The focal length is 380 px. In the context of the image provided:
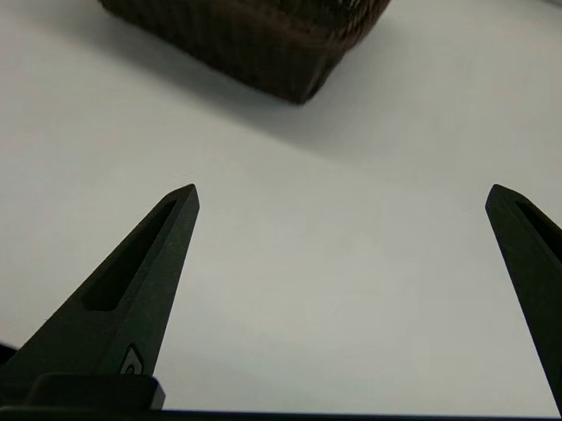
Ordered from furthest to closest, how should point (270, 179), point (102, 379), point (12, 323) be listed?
point (270, 179) > point (12, 323) > point (102, 379)

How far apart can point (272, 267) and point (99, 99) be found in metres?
0.265

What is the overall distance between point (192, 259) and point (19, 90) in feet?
0.874

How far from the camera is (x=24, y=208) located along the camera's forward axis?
13.00 inches

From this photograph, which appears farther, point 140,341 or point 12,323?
point 12,323

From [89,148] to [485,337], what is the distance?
466mm

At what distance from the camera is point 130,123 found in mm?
403

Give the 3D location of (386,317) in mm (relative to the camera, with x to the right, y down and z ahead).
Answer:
(108, 109, 381)

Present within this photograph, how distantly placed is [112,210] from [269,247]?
6.13 inches

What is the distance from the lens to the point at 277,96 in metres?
0.440

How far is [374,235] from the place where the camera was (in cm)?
42.4

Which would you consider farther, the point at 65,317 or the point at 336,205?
the point at 336,205

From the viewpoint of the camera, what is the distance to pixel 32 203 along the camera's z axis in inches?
13.15

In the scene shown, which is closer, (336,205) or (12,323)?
(12,323)

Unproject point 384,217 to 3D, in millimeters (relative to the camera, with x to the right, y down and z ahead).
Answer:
(119, 9, 440)

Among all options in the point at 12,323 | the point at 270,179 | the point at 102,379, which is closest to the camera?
the point at 102,379

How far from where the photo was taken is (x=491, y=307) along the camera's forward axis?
42.2 centimetres

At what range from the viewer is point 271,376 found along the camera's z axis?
32.2cm

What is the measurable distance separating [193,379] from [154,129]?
260mm

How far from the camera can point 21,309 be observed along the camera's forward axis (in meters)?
0.290

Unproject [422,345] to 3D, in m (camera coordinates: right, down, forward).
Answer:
(0.144, 0.137, 0.376)

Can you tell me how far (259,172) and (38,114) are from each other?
0.241 metres

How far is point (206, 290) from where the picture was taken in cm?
34.2
